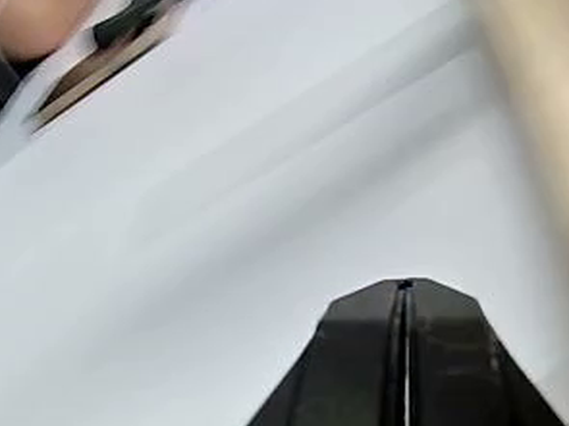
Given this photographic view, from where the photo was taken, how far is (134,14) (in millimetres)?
551

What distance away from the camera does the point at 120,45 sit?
1.723 ft

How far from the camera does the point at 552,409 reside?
0.064 metres

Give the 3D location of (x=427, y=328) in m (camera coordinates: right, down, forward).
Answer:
(0.018, 0.015, 0.073)

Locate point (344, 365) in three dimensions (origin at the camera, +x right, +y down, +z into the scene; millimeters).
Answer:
(7, 18, 68)

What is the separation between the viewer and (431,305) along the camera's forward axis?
79 mm

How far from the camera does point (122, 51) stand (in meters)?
0.511

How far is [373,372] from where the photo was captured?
0.218ft

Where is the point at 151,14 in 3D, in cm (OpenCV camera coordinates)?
(-10.5, -16.2, 52.9)

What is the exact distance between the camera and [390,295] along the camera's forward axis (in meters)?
0.085

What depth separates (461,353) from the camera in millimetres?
68

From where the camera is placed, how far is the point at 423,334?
0.072 meters
